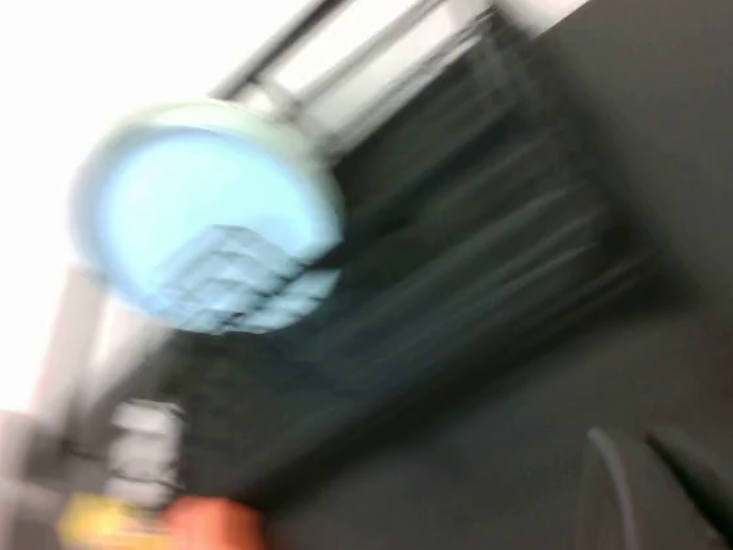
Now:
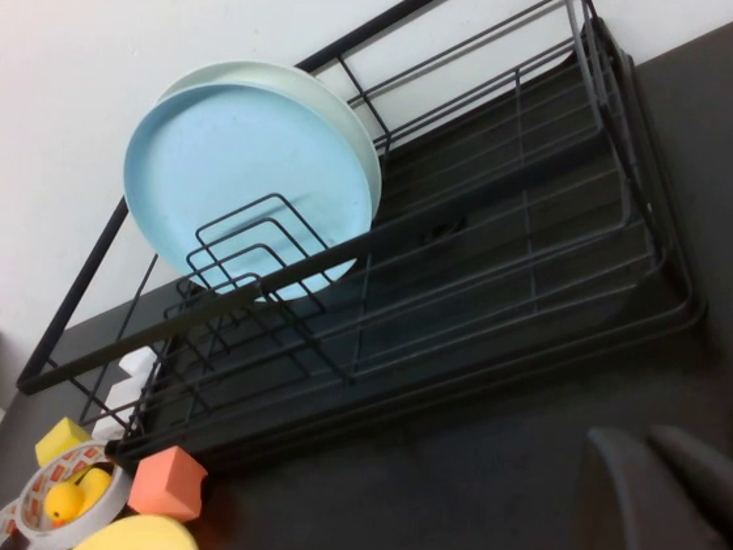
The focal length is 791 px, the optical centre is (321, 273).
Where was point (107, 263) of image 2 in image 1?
[99, 327]
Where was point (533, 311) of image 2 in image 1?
[504, 288]
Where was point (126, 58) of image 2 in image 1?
[66, 127]
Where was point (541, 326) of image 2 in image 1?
[514, 301]
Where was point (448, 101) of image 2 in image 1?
[386, 98]
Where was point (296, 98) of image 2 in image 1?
[231, 133]
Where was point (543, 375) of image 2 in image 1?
[526, 348]
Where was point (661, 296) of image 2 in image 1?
[620, 247]
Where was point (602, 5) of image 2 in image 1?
out of view
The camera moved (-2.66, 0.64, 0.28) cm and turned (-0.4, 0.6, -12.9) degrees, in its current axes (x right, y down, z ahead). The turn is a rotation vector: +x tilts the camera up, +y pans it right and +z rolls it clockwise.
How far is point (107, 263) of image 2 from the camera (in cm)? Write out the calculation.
Same point in image 1: (99, 327)
Lens distortion: small
Corrected for the turn = (99, 327) rotated by (0.4, -0.6, 12.9) degrees = (84, 270)
Shift in x = 84 - 107 = -23 px
Pixels from centre = 84 - 321 = -237 px
Depth = (focal length * move right - pixels from centre * move ahead) / shift = (791 * (-2.66) - (-237) * 0.28) / (-23) = (-2104.06 - (-66.36)) / (-23) = -2037.7 / (-23) = 88.6 cm
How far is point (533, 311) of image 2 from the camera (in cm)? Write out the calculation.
Same point in image 1: (504, 288)
Lens distortion: small
Corrected for the turn = (504, 288) rotated by (0.4, -0.6, 12.9) degrees = (488, 322)
Shift in x = 488 - 533 = -45 px
Pixels from centre = 488 - 321 = 167 px
Depth = (focal length * move right - pixels from centre * move ahead) / shift = (791 * (-2.66) - 167 * 0.28) / (-45) = (-2104.06 - 46.76) / (-45) = -2150.82 / (-45) = 47.8 cm
